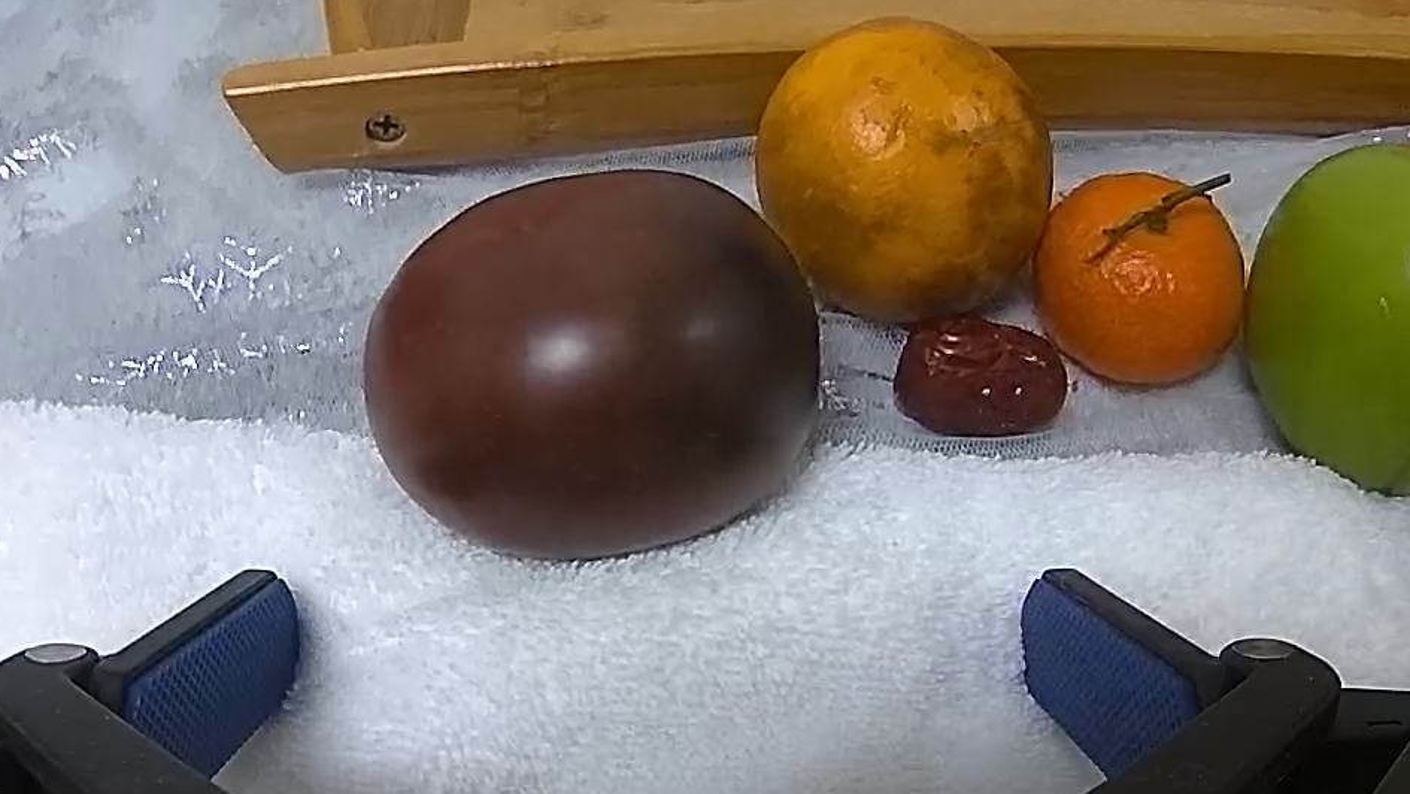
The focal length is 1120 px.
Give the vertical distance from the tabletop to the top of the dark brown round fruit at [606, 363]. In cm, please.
About 3.6 cm.

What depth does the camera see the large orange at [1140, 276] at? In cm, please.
About 17.8 cm.

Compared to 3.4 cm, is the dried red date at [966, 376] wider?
No.

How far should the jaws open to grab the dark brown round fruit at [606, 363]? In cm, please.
About 6.4 cm.

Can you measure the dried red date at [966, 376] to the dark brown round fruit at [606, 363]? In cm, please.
About 6.7 cm.

